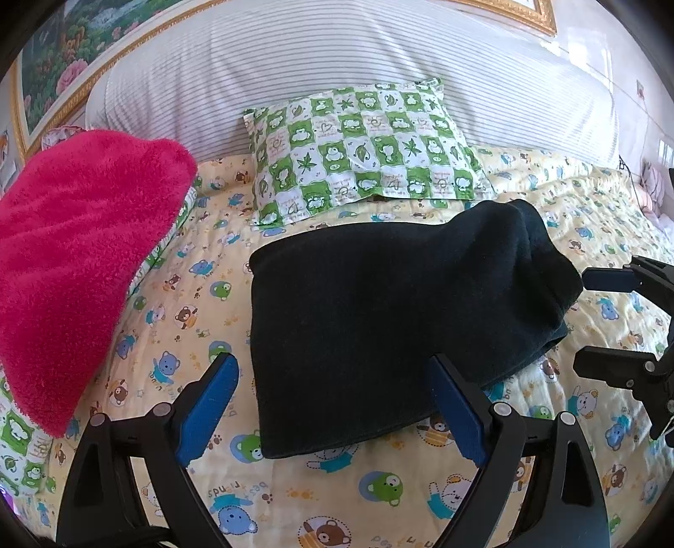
Input: If I'm looking through this camera, how far away is the spot at (316,247)? No need to be exact.
Output: approx. 18 cm
Input: Checking: how far is the spot at (273,298) from the spot at (230,108)? No need to be exact.
Output: approx. 41 cm
Input: Could you estimate how far the spot at (273,298) is from the camera? No need to be exact.
Output: approx. 17 cm
Input: what's the gap in depth from the spot at (382,324) to the spot at (230,108)
No need to be exact.
Output: approx. 21 cm
Input: Check which of the spot at (408,447) and the spot at (473,223) is farther from the camera.
Output: the spot at (473,223)
Input: Does the spot at (343,355) lie beyond 7 cm of the camera? (Y/N)
Output: Y
